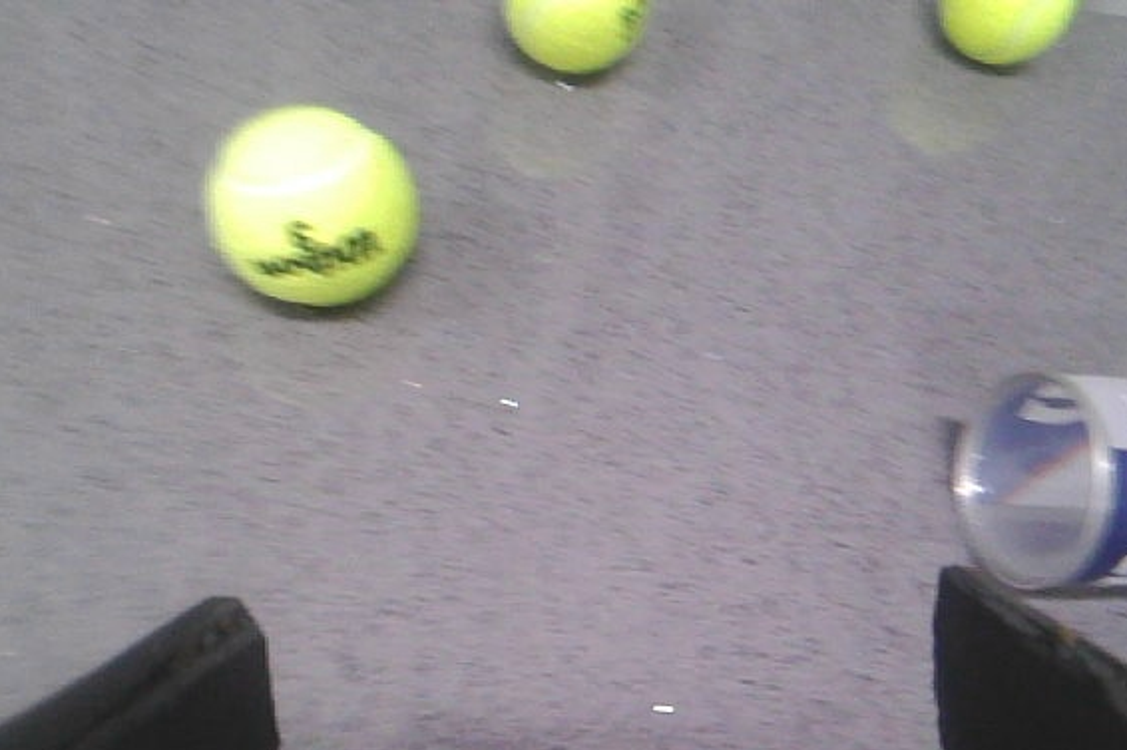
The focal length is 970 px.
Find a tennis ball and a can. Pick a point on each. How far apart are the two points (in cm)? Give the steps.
Tennis ball: at (309, 193), depth ≈ 31.4 cm
Can: at (1092, 482), depth ≈ 30.3 cm
Offset across the image ≈ 26.1 cm
Depth offset = 31.4 − 30.3 = 1.1 cm
Straight-line distance = √(offset across the image² + depth offset²) = √(26.1² + 1.1²) = 26.1 cm
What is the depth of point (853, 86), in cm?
50.7
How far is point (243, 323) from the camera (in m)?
0.349
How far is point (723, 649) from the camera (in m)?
0.318
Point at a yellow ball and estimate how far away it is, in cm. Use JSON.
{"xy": [990, 30], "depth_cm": 51.3}
